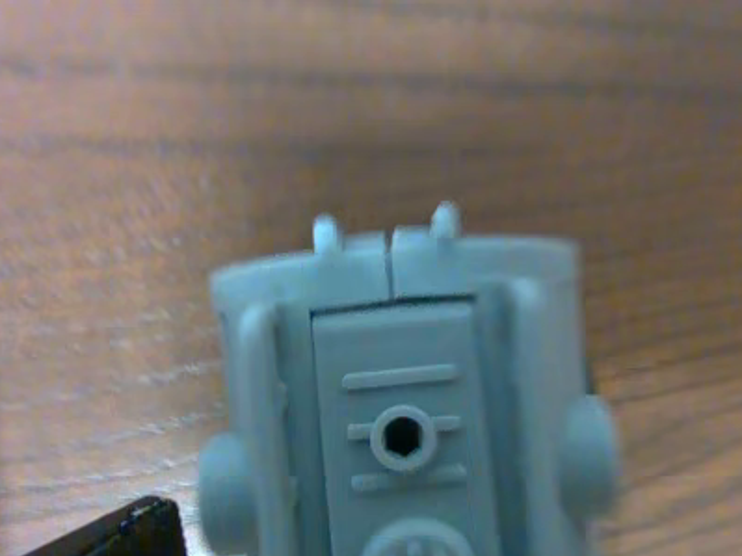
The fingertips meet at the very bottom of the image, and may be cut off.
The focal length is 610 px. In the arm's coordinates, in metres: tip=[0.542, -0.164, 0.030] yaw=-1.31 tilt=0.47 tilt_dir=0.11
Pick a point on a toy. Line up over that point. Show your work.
Toy: pixel (411, 471)
Spot straight below the gripper: (460, 553)
Gap right in the picture: about -0.008 m
Gap up in the picture: about 0.020 m
Picture right, in the arm's axes = (cos(yaw), sin(yaw)) = (cos(-1.31), sin(-1.31)) = (0.258, -0.966)
Picture up, in the arm's axes = (-sin(yaw), cos(yaw)) = (0.966, 0.258)
Move = gap right * picture right + gap up * picture up = -0.008 * (0.258, -0.966) + 0.020 * (0.966, 0.258) = (0.017, 0.013) m
Target = tip + move = (0.542, -0.164) + (0.017, 0.013) = (0.559, -0.151) m
Length of the move = sqrt(0.017^2 + 0.013^2) = 0.021 m
Lined up before moving (within 0.02 m)? 0.021 >= 0.02, so no
